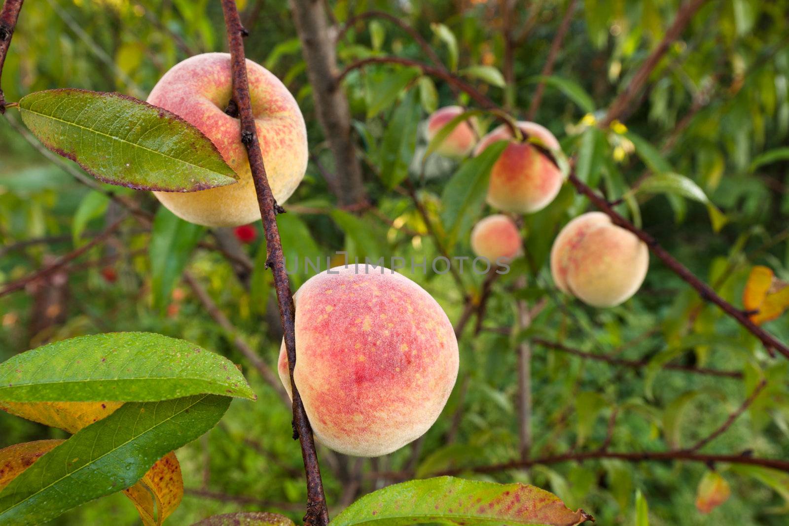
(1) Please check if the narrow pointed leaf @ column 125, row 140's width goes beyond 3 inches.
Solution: No.
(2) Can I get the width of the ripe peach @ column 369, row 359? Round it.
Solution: 3 inches.
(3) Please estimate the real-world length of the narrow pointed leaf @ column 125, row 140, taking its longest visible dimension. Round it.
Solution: 3 inches.
